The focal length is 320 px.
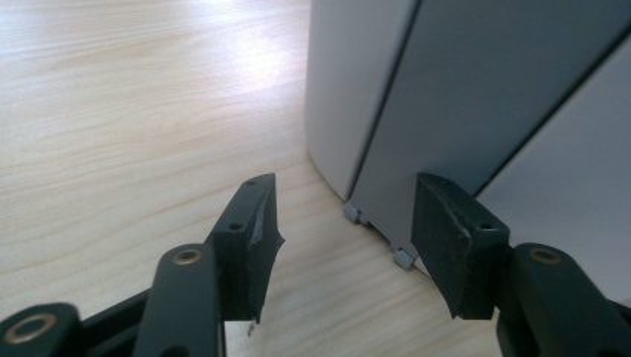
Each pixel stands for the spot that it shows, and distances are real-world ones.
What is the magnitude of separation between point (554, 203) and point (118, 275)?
0.480 feet

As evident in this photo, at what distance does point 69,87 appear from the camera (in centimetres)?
18.0

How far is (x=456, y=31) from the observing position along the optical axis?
67 mm

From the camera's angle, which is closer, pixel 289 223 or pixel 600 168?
pixel 600 168

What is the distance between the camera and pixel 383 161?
102mm

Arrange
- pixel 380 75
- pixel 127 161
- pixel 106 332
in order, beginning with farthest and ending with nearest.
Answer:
pixel 127 161 → pixel 380 75 → pixel 106 332

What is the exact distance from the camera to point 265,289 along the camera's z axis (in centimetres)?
8.7

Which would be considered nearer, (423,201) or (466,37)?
(466,37)

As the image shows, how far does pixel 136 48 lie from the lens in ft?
0.68

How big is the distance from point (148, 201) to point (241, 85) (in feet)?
0.30

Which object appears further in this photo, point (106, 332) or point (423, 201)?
point (423, 201)

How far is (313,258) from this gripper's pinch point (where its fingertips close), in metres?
0.04

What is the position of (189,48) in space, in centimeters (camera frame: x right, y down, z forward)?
(-8.3, -8.7, 21.4)

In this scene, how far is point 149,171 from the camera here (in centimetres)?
15.5

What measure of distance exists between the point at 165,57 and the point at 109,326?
18.7 cm

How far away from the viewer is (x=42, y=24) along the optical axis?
21.0 cm

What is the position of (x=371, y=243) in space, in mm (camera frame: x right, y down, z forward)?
(26, 30, 148)

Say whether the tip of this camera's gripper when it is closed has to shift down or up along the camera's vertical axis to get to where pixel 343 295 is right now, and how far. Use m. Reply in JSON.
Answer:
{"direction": "down", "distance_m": 0.042}

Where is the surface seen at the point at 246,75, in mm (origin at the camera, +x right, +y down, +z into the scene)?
(-43, -66, 205)

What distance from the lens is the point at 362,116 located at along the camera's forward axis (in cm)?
9.5

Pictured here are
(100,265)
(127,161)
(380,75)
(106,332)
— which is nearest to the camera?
(106,332)

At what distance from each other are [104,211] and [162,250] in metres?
0.03

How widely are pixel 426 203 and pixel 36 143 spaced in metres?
0.18

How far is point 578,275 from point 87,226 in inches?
6.49

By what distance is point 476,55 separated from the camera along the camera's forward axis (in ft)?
0.22

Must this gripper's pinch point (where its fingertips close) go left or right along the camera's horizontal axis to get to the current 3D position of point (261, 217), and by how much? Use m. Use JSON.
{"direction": "left", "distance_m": 0.025}

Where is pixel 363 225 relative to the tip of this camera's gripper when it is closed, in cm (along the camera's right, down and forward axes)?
(1.3, 1.6, 4.0)
